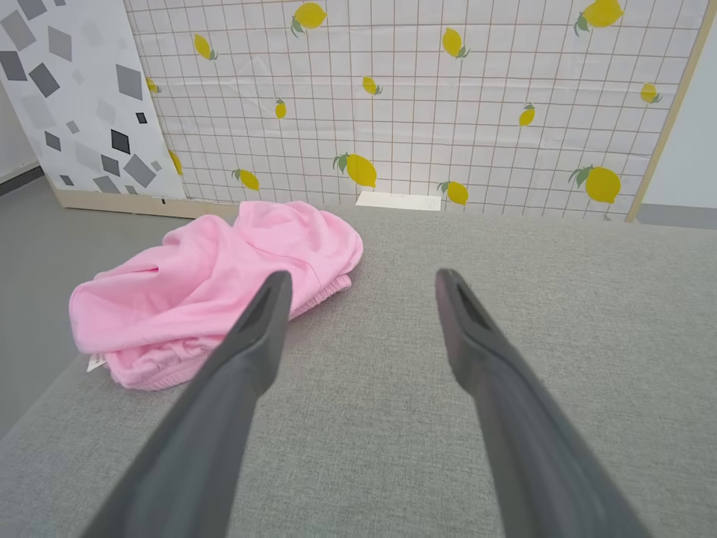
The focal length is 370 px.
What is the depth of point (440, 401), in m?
0.238
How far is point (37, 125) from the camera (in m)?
1.088
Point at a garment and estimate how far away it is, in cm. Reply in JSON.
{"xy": [156, 311], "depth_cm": 26.6}
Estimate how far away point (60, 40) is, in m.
0.916
